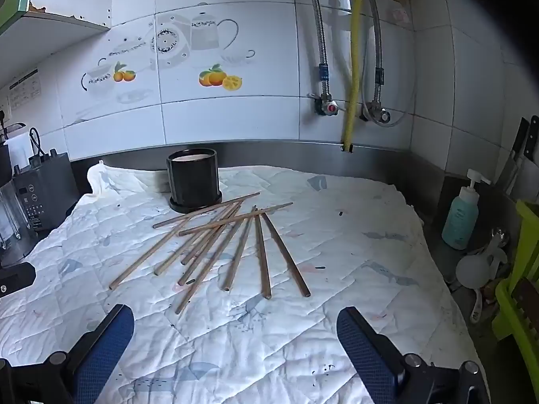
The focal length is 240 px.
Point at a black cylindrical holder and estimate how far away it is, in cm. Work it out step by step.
Location: (193, 176)
Endpoints: (170, 183), (218, 177)
Span in the image = √((218 − 170)² + (183 − 177)²) = 48 px
Real span ≈ 9.7 cm
Depth = focal length × real span / span in the image = 240 × 9.7 / 48 = 48.5 cm
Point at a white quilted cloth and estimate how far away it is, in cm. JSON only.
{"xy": [244, 384], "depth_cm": 19.8}
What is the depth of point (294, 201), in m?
0.510
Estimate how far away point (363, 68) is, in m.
0.412
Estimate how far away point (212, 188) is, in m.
0.488
